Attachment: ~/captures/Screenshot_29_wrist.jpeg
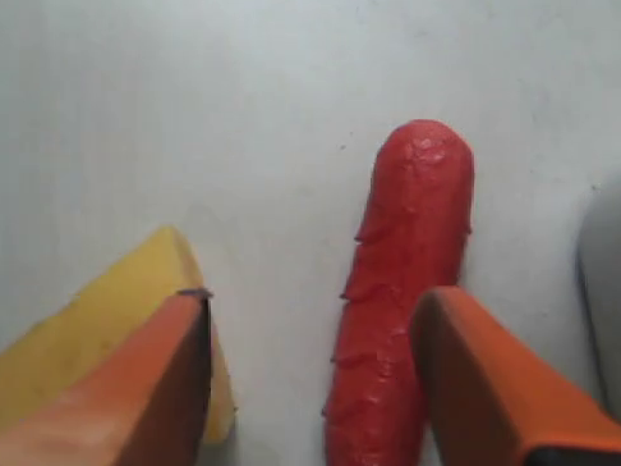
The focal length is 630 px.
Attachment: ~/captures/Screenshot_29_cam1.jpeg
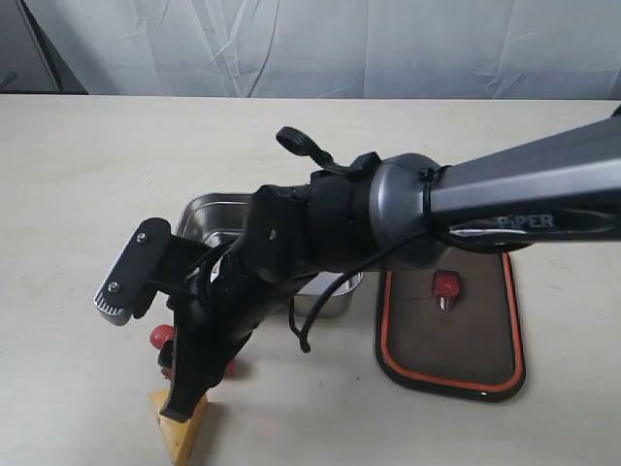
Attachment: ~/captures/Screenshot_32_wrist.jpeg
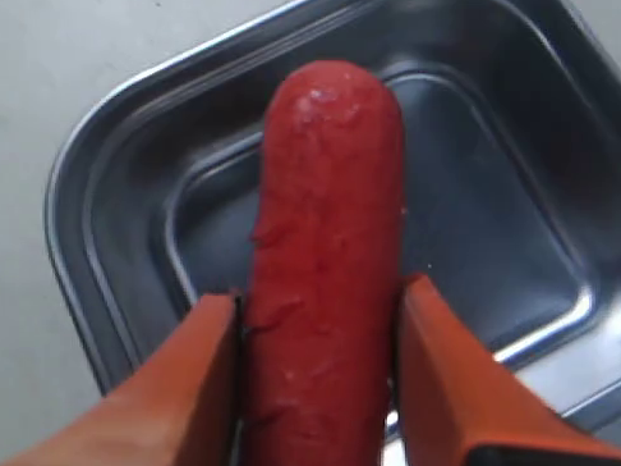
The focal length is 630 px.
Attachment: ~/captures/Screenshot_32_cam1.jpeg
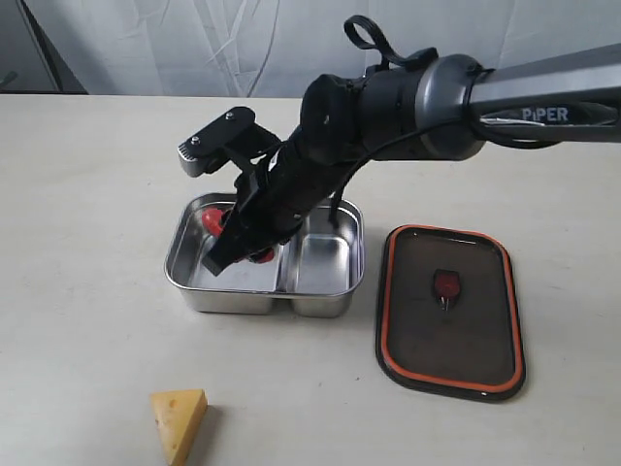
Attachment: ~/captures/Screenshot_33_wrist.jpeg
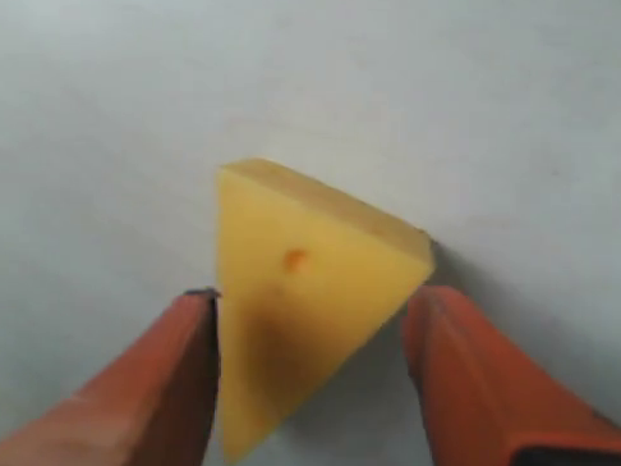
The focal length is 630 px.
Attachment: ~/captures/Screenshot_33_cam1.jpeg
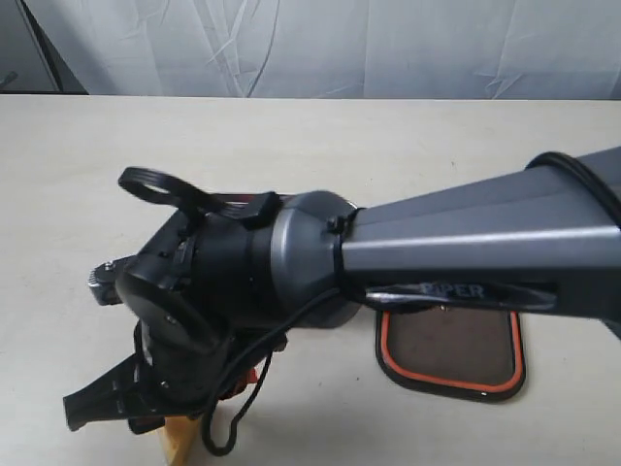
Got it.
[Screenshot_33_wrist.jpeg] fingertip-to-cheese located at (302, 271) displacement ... 4 millimeters to the left, 2 millimeters up, 20 millimeters forward
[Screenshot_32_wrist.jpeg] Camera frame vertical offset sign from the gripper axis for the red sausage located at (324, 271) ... Up
